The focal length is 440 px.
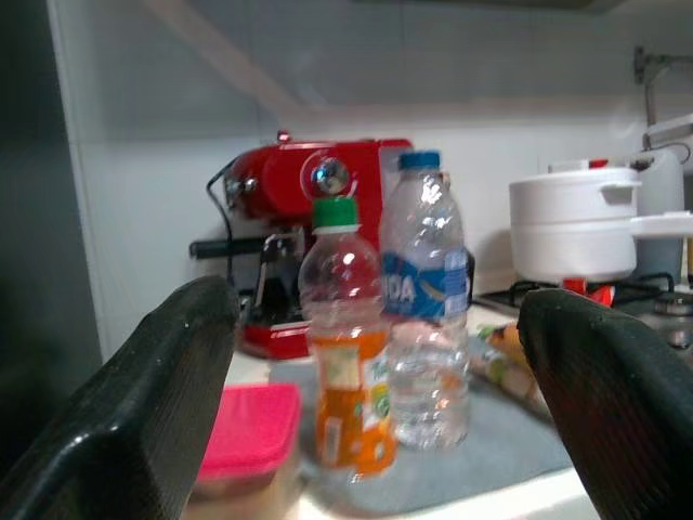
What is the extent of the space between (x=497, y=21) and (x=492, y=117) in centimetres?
19.3

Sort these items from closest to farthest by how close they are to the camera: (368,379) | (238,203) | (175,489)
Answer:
1. (175,489)
2. (368,379)
3. (238,203)

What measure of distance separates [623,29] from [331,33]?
2.120 feet

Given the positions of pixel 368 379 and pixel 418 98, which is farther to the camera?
pixel 418 98

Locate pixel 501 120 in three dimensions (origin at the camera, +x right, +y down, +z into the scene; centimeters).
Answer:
(30.6, -28.3, 88.9)

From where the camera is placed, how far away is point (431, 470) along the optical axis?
11.37 inches

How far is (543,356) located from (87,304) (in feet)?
2.275

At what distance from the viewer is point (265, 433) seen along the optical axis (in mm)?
223

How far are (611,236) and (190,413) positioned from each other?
0.716 metres

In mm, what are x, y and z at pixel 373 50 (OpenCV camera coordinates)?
(42, -400, 834)

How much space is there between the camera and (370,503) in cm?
26.0

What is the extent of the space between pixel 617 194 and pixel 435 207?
48.7cm

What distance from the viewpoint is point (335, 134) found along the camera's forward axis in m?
0.822

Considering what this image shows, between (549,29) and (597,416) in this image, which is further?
(549,29)

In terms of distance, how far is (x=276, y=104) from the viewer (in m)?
0.789

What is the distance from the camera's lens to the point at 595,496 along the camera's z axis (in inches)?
2.87

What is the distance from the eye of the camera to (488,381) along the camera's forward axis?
1.355 feet

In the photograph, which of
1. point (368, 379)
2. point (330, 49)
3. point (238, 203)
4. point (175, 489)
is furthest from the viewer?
point (330, 49)

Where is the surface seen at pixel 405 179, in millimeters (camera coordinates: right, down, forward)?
(39, -58, 313)

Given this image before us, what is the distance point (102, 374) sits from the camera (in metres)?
0.063

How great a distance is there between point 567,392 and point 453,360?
0.237 metres

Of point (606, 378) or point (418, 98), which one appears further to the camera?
point (418, 98)

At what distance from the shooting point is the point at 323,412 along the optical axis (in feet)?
0.941
